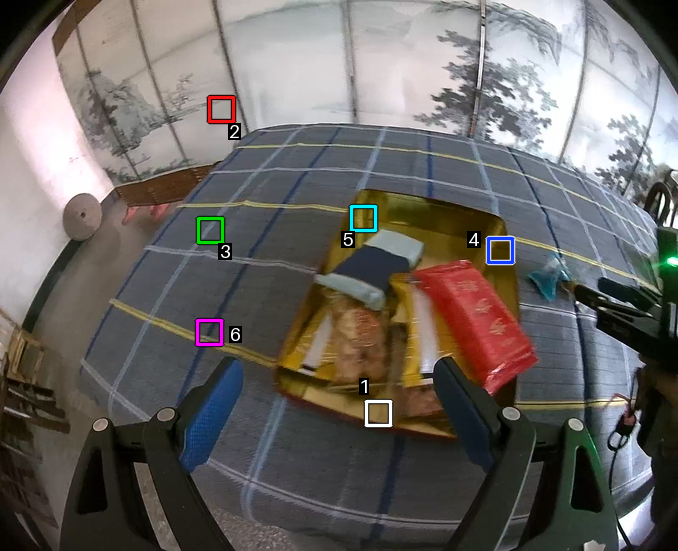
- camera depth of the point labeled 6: 10 inches
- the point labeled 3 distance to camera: 14 inches
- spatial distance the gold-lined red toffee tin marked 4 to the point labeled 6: 13 inches
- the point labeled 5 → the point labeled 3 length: 9 inches
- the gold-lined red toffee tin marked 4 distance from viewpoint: 10 inches
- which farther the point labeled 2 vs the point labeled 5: the point labeled 2
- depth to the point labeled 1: 8 inches
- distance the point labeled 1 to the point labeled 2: 52 inches
